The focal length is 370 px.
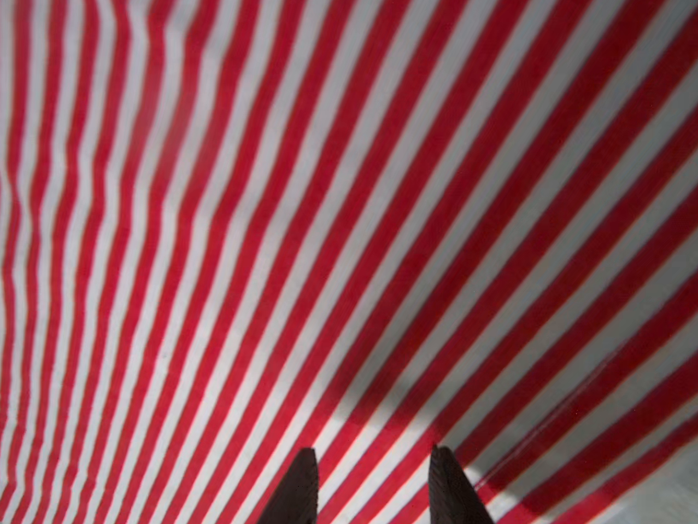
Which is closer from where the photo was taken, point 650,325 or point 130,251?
point 650,325

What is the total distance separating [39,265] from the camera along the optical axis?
12.8cm

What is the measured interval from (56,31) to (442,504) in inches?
5.43

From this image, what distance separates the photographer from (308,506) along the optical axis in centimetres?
7.8

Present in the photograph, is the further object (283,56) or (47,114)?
(47,114)

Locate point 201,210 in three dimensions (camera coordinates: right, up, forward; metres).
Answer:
(-0.040, 0.013, 0.104)

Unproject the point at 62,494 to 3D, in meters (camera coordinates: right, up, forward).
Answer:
(-0.134, -0.102, 0.182)

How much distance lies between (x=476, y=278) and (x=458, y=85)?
0.04 m

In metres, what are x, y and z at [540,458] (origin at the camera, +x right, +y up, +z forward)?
(0.053, -0.050, 0.099)

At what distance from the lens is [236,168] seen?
0.10 meters

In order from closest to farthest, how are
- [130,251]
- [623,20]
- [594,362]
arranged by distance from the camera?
[623,20]
[594,362]
[130,251]

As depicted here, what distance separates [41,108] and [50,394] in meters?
0.11

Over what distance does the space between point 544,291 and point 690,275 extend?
1.16 inches

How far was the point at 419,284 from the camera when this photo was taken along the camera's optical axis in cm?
9.7

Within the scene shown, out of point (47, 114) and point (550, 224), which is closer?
point (550, 224)

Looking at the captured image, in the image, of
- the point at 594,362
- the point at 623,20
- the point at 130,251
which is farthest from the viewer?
the point at 130,251

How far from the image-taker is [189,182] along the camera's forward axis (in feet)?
0.33

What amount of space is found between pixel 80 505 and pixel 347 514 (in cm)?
13.6

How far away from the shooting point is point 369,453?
11.9 cm

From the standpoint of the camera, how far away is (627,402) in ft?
0.29

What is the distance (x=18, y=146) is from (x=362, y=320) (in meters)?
0.11

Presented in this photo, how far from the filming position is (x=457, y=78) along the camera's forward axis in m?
0.08

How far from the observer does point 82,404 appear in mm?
151
